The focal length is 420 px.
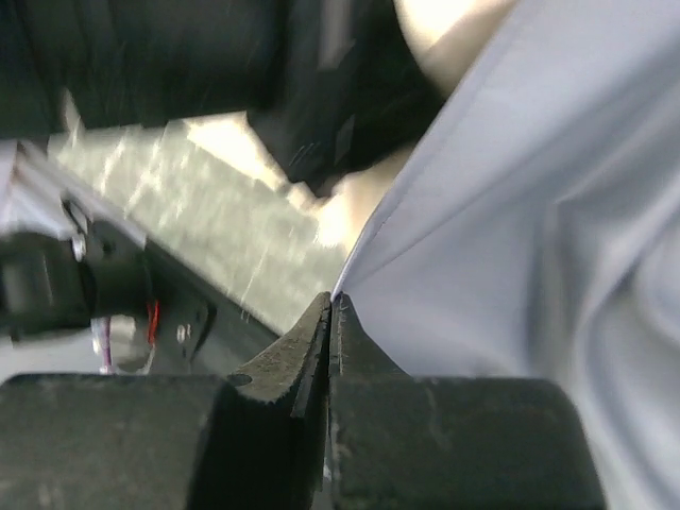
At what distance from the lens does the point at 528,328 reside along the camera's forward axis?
9.97 inches

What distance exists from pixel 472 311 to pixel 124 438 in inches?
9.24

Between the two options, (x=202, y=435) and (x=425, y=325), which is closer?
(x=202, y=435)

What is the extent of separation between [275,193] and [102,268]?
17.2cm

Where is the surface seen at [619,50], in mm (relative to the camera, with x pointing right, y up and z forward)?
(114, 85, 173)

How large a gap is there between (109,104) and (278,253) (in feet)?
0.81

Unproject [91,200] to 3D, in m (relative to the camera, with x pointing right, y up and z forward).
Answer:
(-0.295, 0.060, 0.475)

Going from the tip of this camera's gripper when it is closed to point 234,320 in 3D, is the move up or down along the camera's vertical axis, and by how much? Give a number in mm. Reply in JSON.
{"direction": "down", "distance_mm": 42}

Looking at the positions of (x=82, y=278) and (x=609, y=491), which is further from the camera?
(x=82, y=278)

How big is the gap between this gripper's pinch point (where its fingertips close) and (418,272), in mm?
89

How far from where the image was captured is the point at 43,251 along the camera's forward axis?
1.035 ft

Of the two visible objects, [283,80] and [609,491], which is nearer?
[283,80]

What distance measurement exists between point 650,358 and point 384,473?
25.9 cm

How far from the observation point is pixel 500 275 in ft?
0.80

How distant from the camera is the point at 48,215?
1.681 feet

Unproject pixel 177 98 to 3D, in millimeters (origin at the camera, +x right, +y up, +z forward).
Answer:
(-47, 43, 115)

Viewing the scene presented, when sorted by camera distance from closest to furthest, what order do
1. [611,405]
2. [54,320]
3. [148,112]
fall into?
1. [148,112]
2. [611,405]
3. [54,320]

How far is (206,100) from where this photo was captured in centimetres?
12.0

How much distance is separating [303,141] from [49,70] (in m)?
0.07

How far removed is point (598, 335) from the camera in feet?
0.78

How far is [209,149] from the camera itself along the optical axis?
388 mm

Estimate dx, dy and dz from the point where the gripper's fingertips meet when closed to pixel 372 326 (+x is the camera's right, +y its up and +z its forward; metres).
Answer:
(0.018, -0.022, 0.079)

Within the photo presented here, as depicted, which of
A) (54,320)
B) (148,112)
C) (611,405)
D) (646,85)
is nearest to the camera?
(148,112)

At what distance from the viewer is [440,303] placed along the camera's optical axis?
0.24 m

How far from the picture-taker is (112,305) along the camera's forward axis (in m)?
0.37

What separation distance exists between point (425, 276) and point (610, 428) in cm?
13.8

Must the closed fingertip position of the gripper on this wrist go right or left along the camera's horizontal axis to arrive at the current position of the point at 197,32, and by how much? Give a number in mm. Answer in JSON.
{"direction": "left", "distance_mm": 33}
